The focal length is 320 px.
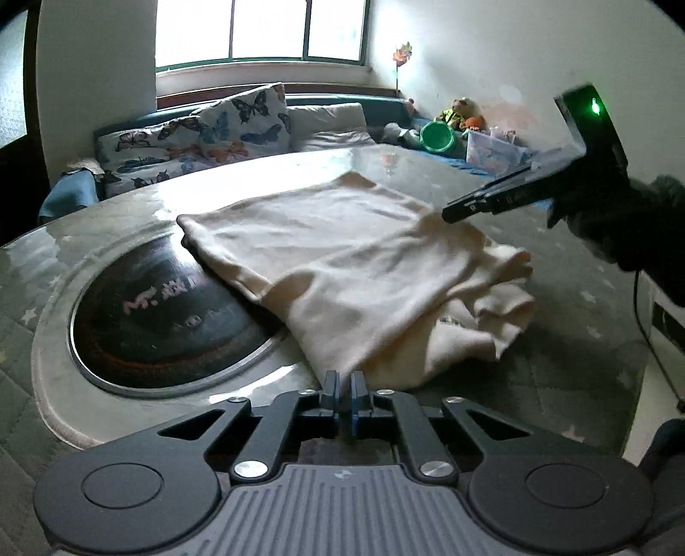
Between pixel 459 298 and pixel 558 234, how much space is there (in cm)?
33.8

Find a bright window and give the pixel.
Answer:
[261, 30]

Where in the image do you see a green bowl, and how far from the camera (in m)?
(436, 137), 2.026 m

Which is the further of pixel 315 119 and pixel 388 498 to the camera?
pixel 315 119

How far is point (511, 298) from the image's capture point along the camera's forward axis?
0.25m

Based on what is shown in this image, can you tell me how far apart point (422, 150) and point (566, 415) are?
228.5 cm

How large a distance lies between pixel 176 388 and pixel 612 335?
0.41 meters

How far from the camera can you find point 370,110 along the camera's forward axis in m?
2.10

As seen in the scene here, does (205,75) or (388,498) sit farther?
(205,75)

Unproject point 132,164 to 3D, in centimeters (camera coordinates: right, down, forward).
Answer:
(-110.9, -71.6, 128.3)

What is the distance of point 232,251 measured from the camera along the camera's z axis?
0.31 metres

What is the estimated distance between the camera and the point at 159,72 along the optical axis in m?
1.63

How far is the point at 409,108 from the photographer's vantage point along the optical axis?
90.48 inches

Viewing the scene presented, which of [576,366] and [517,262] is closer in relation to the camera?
[576,366]

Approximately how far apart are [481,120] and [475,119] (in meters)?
0.05

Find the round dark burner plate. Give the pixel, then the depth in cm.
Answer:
[162,316], 23.6 cm

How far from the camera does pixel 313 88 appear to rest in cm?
213.4

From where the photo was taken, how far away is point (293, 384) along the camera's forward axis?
19.8 cm

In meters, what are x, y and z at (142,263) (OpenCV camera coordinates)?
(-0.217, -0.041, 0.291)

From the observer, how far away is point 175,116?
1431mm

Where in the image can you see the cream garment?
(342, 265)
